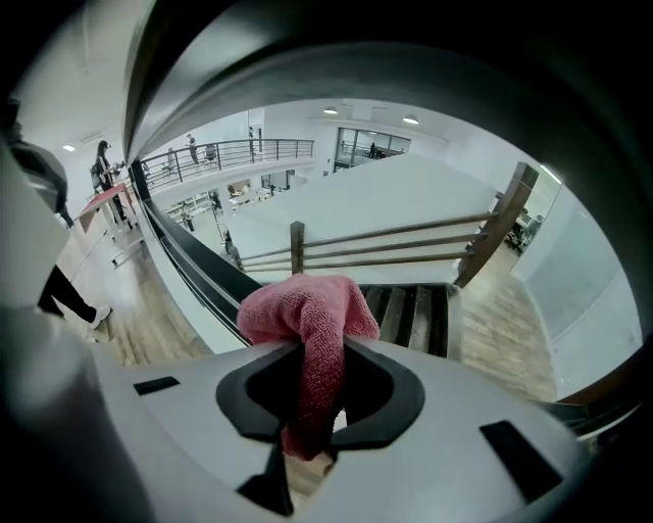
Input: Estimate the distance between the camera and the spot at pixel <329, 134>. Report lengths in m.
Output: 7.33
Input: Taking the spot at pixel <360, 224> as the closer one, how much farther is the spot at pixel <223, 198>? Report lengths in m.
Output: 3.24
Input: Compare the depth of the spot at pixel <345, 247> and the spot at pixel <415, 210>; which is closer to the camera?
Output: spot at pixel <415, 210>
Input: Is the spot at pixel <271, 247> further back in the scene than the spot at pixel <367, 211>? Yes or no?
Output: Yes.
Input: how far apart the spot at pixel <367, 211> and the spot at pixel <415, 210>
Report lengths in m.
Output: 0.51
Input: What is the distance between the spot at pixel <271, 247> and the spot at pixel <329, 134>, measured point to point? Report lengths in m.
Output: 8.21
